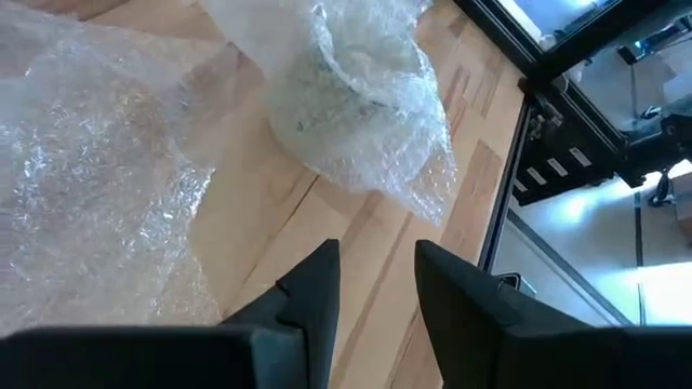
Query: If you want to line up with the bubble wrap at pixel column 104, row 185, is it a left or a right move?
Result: left
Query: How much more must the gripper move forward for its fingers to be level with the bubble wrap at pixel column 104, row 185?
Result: 10.9 cm
